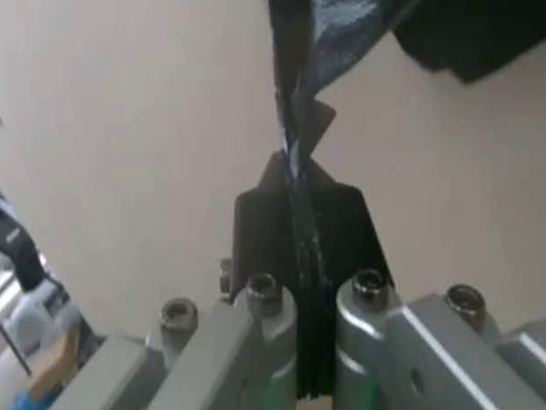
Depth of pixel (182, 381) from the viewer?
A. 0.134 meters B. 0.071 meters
B
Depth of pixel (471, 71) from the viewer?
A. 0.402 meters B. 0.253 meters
A
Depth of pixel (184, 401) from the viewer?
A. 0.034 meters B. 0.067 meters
B
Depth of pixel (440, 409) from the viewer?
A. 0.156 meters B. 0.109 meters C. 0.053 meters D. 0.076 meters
D
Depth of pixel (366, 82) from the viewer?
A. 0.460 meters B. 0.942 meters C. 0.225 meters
A
